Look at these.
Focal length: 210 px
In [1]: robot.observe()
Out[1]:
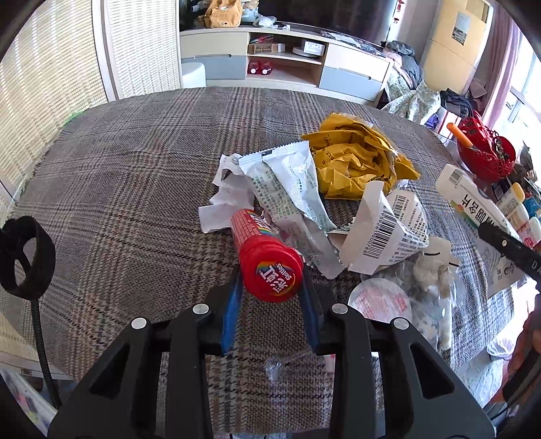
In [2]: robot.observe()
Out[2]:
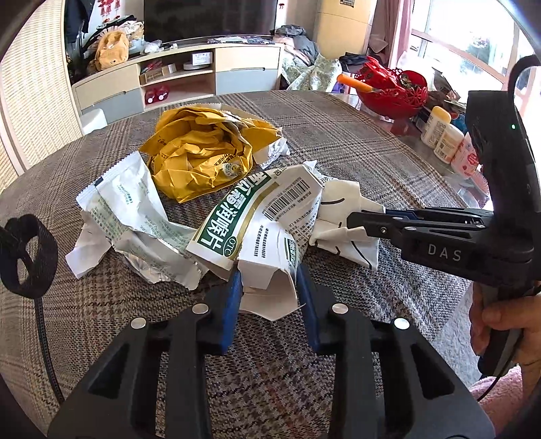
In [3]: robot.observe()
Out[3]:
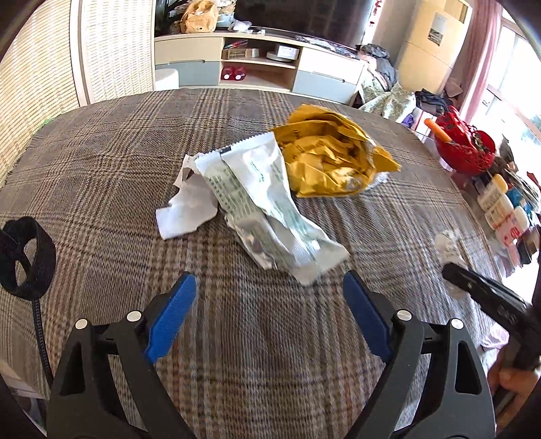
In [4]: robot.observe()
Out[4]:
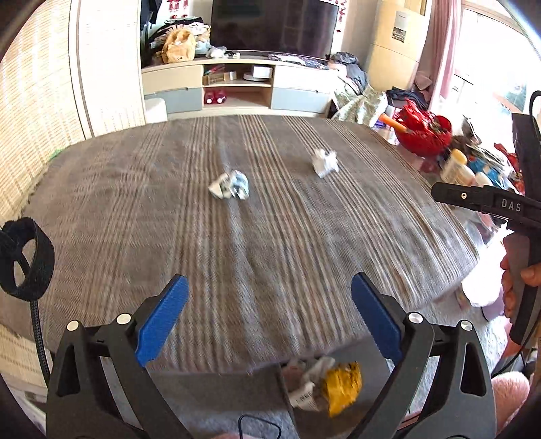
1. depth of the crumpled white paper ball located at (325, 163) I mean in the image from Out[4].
Around 32.4 centimetres.
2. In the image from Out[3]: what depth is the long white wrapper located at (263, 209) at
Around 13.8 centimetres.
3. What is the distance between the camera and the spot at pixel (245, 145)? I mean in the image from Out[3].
Around 15.8 centimetres.
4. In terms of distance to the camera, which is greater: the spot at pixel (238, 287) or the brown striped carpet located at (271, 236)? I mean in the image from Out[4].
The brown striped carpet located at (271, 236).
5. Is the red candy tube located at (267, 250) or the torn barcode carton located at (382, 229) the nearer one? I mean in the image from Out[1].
The red candy tube.
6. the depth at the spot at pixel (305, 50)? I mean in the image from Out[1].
Around 102.4 centimetres.
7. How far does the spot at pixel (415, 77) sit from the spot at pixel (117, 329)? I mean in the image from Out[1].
Around 203.7 centimetres.
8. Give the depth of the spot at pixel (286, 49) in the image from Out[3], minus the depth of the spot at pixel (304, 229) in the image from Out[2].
87.7 centimetres.
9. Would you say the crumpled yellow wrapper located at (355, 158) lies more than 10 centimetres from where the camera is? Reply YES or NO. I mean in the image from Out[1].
YES.
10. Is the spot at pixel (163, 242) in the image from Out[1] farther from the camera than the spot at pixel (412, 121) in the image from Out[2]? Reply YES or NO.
NO.
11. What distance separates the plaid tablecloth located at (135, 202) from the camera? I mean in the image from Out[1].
Around 19.5 centimetres.
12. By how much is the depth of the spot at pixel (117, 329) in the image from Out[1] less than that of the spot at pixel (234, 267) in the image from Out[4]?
9.3 centimetres.
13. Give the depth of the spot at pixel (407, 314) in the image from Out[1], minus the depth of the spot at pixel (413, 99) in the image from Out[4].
-109.5 centimetres.
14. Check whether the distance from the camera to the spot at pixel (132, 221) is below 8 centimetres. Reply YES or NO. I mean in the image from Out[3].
NO.
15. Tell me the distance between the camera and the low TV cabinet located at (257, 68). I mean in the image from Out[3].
Around 126.4 centimetres.
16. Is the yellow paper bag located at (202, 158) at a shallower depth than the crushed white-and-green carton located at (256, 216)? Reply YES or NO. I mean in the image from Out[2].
NO.
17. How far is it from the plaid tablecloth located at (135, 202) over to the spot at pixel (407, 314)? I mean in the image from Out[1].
Around 29.1 centimetres.
